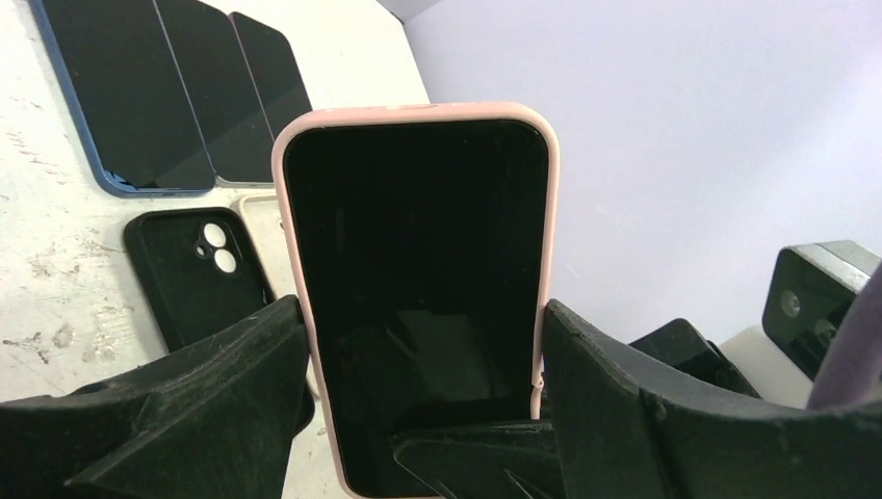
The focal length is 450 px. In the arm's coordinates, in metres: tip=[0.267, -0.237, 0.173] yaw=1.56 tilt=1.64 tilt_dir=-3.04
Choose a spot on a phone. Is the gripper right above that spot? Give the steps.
Phone: pixel (416, 239)
Where the gripper would land: (127, 419)
Gap right in the image ~ -0.029 m (measured parallel to the ground, though from here the point appears right of the landing spot)
Gap up in the image ~ -0.004 m
Image right, in the arm's axes = (cos(yaw), sin(yaw)) = (cos(1.56), sin(1.56)) = (0.011, 1.000)
Image up, in the arm's axes = (-sin(yaw), cos(yaw)) = (-1.000, 0.011)
Move = gap right * image right + gap up * image up = -0.029 * (0.011, 1.000) + (-0.004) * (-1.000, 0.011) = (0.004, -0.029) m
New position = tip + move = (0.267, -0.237) + (0.004, -0.029) = (0.271, -0.266) m
Distance to move = sqrt(0.004**2 + (-0.029)**2) = 0.029 m
Lined up (within 0.02 m)? 0.029 >= 0.02, so no
